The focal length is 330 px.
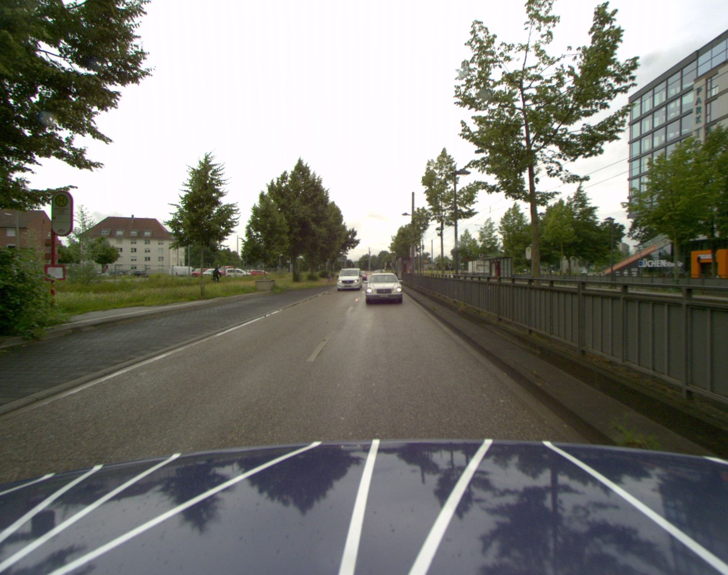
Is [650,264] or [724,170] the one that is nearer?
[724,170]

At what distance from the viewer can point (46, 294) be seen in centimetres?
889

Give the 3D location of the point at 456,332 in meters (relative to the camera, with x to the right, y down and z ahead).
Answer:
(2.20, 1.06, 7.79)

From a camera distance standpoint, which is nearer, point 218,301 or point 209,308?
point 209,308

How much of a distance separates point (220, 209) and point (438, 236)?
37.7 ft

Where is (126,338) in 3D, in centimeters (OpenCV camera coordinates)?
(-586, 125, 856)

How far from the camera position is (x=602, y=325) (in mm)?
3625

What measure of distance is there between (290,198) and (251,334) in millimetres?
26213

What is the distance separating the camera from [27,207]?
8620 mm

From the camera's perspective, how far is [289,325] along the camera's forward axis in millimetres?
10694

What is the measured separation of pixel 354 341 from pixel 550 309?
4.51 metres

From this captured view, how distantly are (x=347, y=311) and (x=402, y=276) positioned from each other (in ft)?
77.0

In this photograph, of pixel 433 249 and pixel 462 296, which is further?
pixel 433 249

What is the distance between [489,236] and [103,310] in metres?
42.8

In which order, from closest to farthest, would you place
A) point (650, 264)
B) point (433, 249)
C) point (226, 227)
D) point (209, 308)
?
point (209, 308) → point (226, 227) → point (650, 264) → point (433, 249)

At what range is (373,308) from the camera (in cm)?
1482

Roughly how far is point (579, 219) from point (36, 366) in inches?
1920

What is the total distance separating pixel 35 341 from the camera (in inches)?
289

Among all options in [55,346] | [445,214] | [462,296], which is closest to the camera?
[55,346]

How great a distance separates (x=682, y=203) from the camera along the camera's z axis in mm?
14162

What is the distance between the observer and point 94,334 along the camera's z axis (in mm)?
8742

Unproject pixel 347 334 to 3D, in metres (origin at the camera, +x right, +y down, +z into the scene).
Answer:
(-0.41, 1.24, 8.92)

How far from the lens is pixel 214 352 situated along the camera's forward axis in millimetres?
7270
